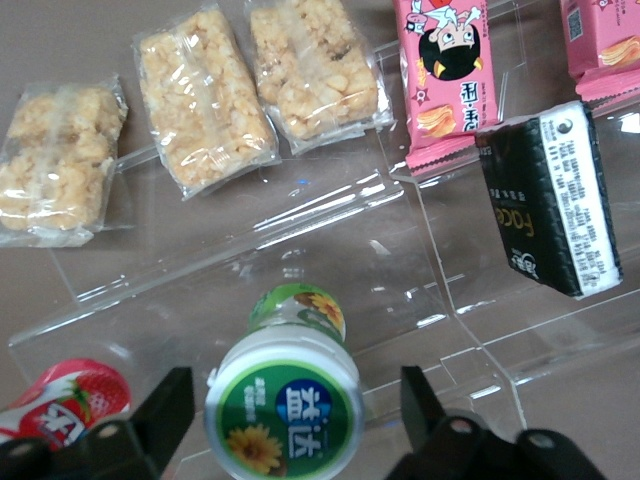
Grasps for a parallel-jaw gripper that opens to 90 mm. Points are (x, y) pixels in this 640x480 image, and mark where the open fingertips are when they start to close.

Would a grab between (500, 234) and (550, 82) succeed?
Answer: No

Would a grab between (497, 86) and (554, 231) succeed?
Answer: No

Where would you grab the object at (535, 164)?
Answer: [[463, 244], [606, 130]]

